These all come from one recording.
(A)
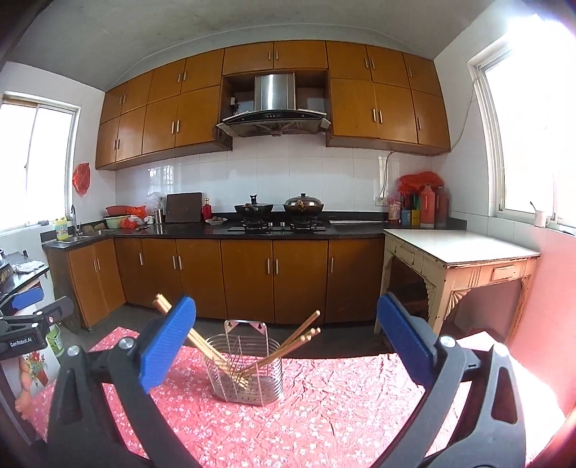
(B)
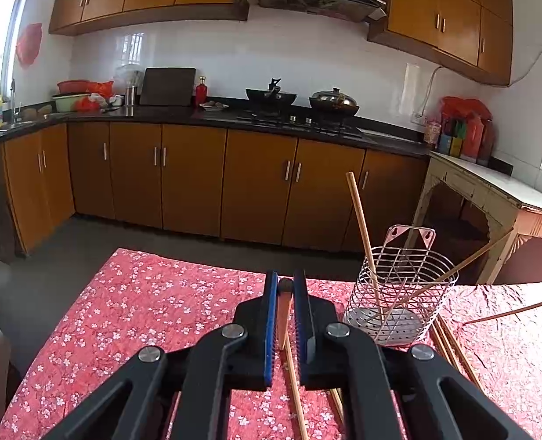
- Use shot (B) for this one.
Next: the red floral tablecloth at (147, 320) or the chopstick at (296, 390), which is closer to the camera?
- Measured from the camera, the closer of the red floral tablecloth at (147, 320) and the chopstick at (296, 390) is the chopstick.
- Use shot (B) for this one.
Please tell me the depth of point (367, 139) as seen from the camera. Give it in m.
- Point (367, 139) appears at a camera distance of 1.48 meters.
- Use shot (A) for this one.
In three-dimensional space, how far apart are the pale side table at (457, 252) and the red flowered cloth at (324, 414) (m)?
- Between the pale side table at (457, 252) and the red flowered cloth at (324, 414), the distance is 0.84 meters.
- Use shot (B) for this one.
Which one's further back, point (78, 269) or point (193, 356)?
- Between point (78, 269) and point (193, 356), the greater distance from the camera belongs to point (78, 269).
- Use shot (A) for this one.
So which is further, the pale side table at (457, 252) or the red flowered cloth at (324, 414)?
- Of the pale side table at (457, 252) and the red flowered cloth at (324, 414), the one with the larger depth is the pale side table.
